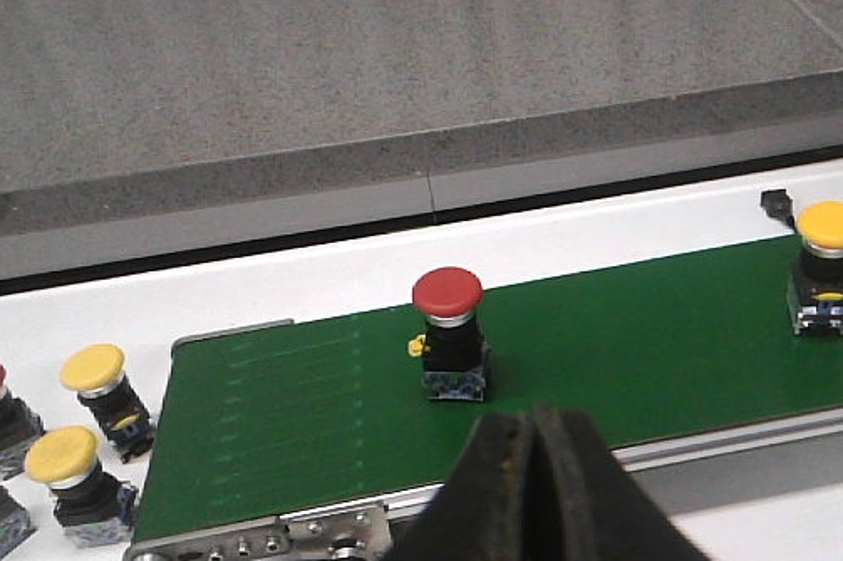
the red button near (449, 290) width (real) (inches): 1.4
the yellow button near (93, 365) grasp width (inches): 1.5
farthest of the yellow button near (93, 365) and the red button near (449, 290): yellow button
